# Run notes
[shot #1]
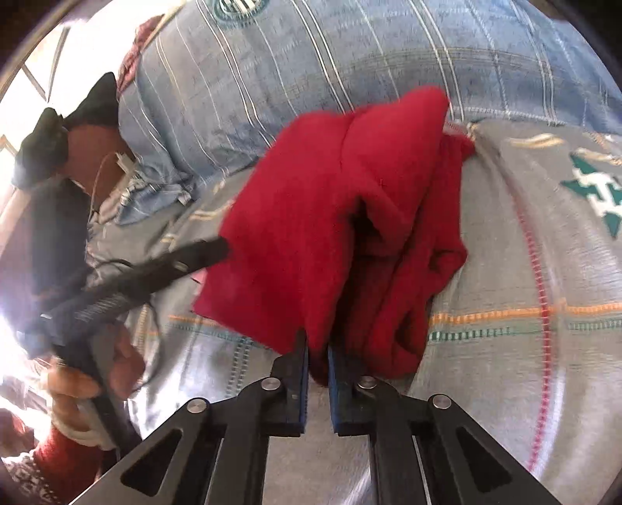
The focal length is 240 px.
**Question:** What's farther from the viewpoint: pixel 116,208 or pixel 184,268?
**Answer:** pixel 116,208

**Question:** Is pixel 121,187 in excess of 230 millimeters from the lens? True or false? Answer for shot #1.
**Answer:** True

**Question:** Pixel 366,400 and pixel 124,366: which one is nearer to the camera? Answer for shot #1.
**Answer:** pixel 366,400

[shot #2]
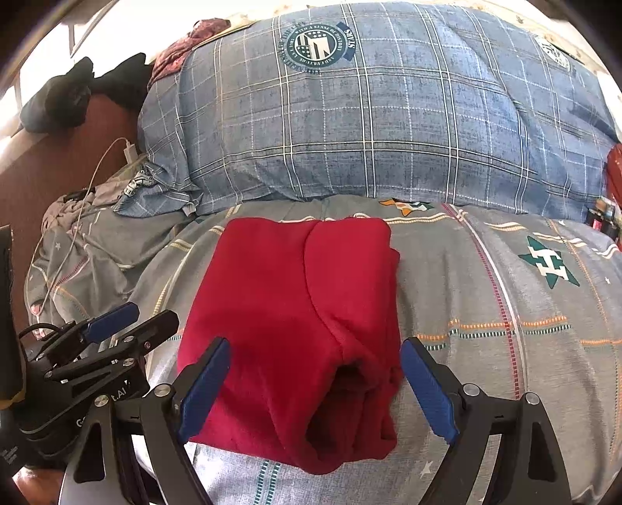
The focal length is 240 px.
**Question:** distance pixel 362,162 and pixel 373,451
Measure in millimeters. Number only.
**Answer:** 444

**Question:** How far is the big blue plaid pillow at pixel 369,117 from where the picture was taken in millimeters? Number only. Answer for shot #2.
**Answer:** 373

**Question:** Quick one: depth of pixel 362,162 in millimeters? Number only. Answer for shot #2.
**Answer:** 416

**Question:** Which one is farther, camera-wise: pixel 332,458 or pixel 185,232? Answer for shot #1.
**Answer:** pixel 185,232

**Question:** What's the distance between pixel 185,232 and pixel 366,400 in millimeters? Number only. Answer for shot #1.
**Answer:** 390

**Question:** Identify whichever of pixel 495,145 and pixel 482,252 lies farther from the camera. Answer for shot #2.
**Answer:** pixel 495,145

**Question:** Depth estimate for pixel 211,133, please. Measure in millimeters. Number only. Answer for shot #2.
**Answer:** 457

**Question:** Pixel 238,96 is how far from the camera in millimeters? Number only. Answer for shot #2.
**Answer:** 406

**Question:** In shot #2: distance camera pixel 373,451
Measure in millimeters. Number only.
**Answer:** 123

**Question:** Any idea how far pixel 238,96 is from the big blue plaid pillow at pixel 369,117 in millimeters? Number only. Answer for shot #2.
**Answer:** 287

